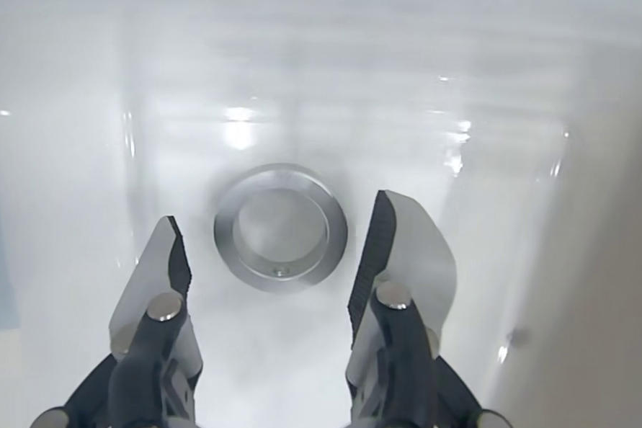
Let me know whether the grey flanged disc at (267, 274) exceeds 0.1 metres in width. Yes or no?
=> No.
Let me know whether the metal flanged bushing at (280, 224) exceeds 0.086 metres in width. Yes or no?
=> No.
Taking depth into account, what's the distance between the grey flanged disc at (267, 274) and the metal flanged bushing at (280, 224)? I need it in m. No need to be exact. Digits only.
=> 0.02
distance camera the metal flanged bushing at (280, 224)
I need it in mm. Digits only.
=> 140
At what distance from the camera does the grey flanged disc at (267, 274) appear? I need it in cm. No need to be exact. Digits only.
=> 14
